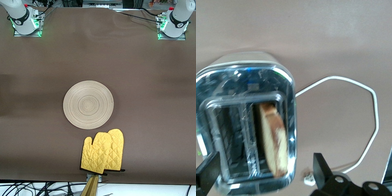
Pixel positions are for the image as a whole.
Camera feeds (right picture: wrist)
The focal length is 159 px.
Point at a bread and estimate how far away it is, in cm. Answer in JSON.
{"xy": [274, 145], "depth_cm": 20.8}
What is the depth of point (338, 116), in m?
0.475
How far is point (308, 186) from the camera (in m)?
0.569
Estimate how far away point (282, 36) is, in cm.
36.8
